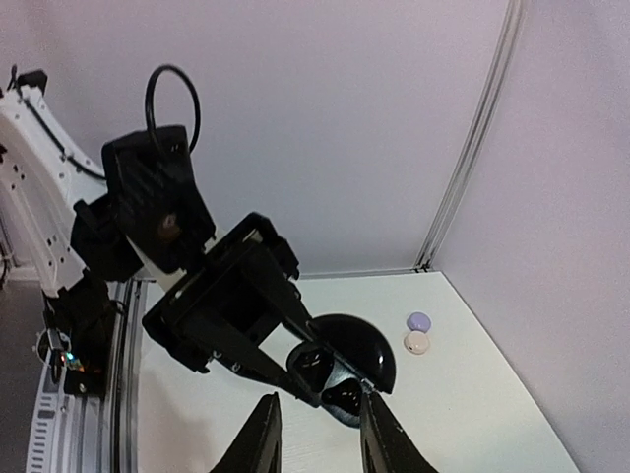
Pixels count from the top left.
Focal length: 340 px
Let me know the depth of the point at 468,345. About 0.629 metres
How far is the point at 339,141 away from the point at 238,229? About 0.461 metres
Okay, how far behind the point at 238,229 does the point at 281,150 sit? About 0.395 metres
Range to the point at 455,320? About 0.686 metres
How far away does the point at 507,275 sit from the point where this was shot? About 0.629 metres
